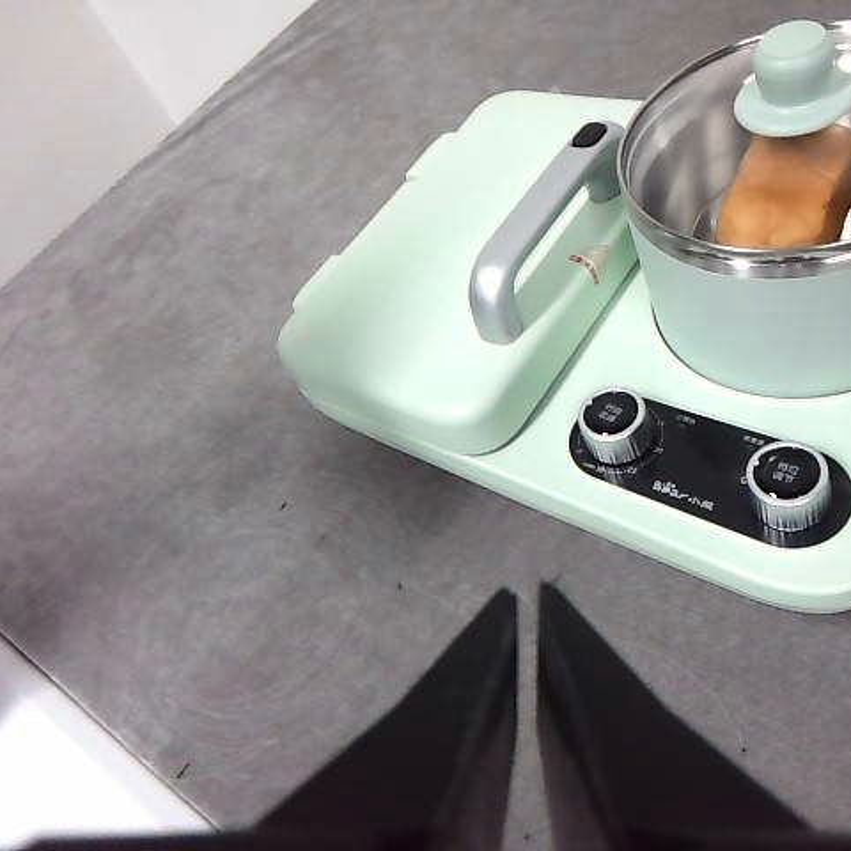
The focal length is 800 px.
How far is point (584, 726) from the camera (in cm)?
8.2
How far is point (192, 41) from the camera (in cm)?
137.9
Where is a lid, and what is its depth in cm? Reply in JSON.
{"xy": [802, 110], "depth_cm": 32.9}
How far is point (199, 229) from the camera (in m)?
0.759
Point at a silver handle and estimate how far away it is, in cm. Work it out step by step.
Position in the image: (530, 213)
Opposite edges: (477, 326), (615, 124)
Apparent size = √((615 − 477)² + (326 − 124)²) = 245 px
True size ≈ 13.6 cm
Distance from the camera = focal length × true size ÷ apparent size = 800 × 13.6 ÷ 245 = 44.4 cm
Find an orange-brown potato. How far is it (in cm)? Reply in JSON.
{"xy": [789, 187], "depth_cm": 34.7}
